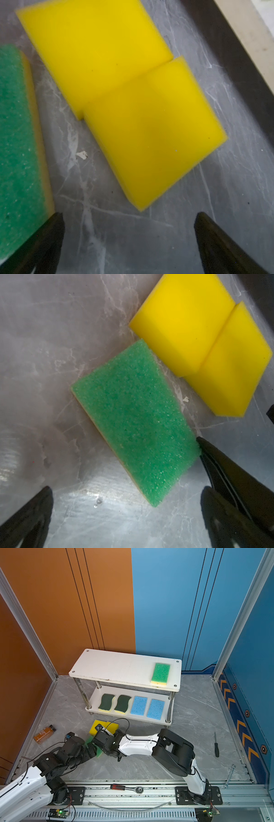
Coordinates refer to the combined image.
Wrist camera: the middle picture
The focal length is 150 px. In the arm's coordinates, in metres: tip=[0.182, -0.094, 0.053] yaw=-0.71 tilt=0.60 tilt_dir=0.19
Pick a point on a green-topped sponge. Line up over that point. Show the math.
Green-topped sponge: pixel (134, 420)
Going straight down, the gripper lands at: (106, 470)
Gap right in the image ~ 0.016 m
Gap up in the image ~ 0.041 m
Image right, in the arm's axes = (cos(yaw), sin(yaw)) = (cos(-0.71), sin(-0.71)) = (0.758, -0.652)
Image up, in the arm's axes = (-sin(yaw), cos(yaw)) = (0.652, 0.758)
Move = gap right * image right + gap up * image up = 0.016 * (0.758, -0.652) + 0.041 * (0.652, 0.758) = (0.039, 0.021) m
Target = tip + move = (0.182, -0.094) + (0.039, 0.021) = (0.221, -0.073) m
Distance to move = sqrt(0.039**2 + 0.021**2) = 0.044 m
Lined up already (within 0.02 m)? 0.044 >= 0.02, so no
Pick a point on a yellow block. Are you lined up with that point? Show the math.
Yellow block: pixel (179, 321)
Going straight down, the gripper lands at: (106, 470)
Gap right in the image ~ 0.056 m
Gap up in the image ~ 0.118 m
Image right, in the arm's axes = (cos(yaw), sin(yaw)) = (cos(-0.71), sin(-0.71)) = (0.758, -0.652)
Image up, in the arm's axes = (-sin(yaw), cos(yaw)) = (0.652, 0.758)
Move = gap right * image right + gap up * image up = 0.056 * (0.758, -0.652) + 0.118 * (0.652, 0.758) = (0.119, 0.053) m
Target = tip + move = (0.182, -0.094) + (0.119, 0.053) = (0.301, -0.041) m
Distance to move = sqrt(0.119**2 + 0.053**2) = 0.130 m
Lined up (within 0.02 m)? 0.130 >= 0.02, so no
